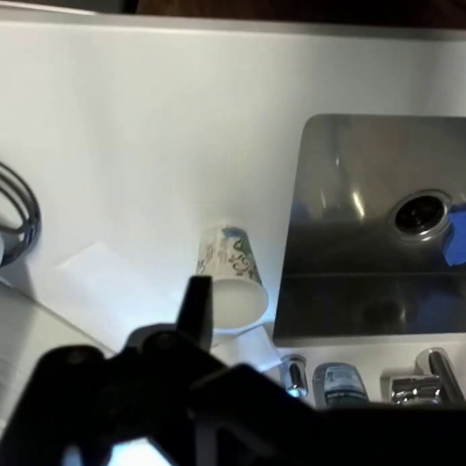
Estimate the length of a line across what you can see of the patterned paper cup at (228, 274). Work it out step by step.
Real span ≈ 13.1 cm
Edge pixels: (213, 226), (246, 329)
Apparent span = √((246 − 213)² + (329 − 226)²) = 108 px
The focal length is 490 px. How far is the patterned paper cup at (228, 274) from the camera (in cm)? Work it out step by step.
Distance = focal length × real span / apparent span = 490 × 13.1 / 108 = 59.4 cm
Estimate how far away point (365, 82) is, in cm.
51.0
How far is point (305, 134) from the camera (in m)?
0.55
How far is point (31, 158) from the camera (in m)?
0.53
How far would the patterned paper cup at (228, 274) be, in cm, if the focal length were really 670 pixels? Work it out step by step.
Distance = focal length × real span / apparent span = 670 × 13.1 / 108 = 81.3 cm
